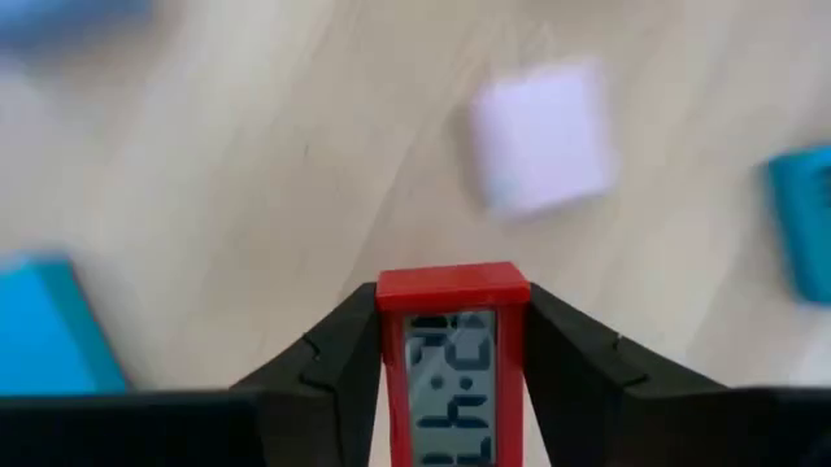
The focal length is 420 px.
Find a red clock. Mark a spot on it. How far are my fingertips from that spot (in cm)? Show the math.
Where the fingertips would meet: at (454, 302), depth ≈ 10.9 cm
Red clock: at (451, 306), depth ≈ 8.8 cm
Ahead = object depth − fingertip depth = 8.8 − 10.9 = -2.1 cm
Right of the fingertips ≈ -0.3 cm
Down from the fingertips ≈ -0.3 cm
Total distance = √(ahead² + right² + down²) = √((-2.1)² + (-0.3)² + (-0.3)²) = 2.1 cm
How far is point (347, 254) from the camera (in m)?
0.165
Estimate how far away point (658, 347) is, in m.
0.178
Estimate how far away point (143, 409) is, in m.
0.034
